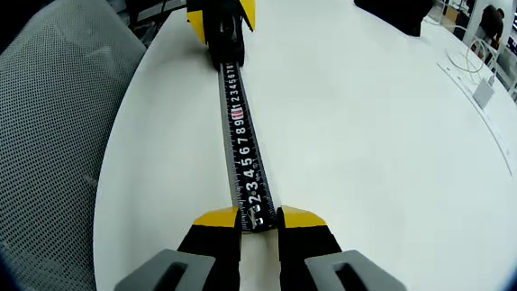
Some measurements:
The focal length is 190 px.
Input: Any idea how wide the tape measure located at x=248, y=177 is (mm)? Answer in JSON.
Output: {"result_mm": 25}
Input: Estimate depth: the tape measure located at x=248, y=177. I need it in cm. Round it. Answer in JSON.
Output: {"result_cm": 13}
